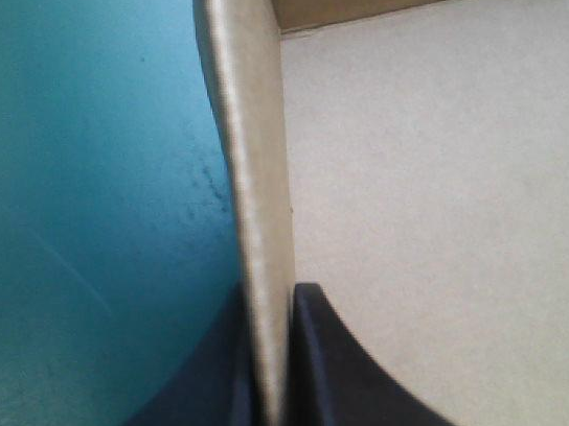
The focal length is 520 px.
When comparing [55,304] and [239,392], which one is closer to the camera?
[239,392]

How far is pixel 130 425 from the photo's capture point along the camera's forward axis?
0.226 ft

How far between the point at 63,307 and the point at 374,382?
0.761ft

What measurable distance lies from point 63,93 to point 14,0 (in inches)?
2.35

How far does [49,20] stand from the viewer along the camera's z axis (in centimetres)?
28.0

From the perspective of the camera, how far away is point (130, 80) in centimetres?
28.1

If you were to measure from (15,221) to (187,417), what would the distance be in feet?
0.788

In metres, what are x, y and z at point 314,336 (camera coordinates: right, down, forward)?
(0.005, 0.022, 0.092)

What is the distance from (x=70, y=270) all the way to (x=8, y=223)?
4.1cm

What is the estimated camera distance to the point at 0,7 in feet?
0.915

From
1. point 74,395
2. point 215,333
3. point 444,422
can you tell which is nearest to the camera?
point 444,422

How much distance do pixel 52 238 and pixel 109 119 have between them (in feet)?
0.229

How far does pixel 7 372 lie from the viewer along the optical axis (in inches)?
10.47

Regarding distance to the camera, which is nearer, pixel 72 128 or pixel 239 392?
pixel 239 392

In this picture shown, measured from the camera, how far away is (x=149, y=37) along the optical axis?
0.928 ft

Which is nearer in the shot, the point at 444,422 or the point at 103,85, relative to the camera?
the point at 444,422

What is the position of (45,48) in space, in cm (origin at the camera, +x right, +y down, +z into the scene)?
(-13.1, -9.0, 27.9)

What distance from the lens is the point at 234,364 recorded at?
8.4 cm

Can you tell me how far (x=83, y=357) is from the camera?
0.269 m

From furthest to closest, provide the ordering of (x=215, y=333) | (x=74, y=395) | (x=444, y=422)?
1. (x=74, y=395)
2. (x=215, y=333)
3. (x=444, y=422)

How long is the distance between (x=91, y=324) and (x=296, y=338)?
0.202m

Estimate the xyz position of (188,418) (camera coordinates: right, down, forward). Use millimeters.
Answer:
(-13, 27, 69)

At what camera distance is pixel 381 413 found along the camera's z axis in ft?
0.229
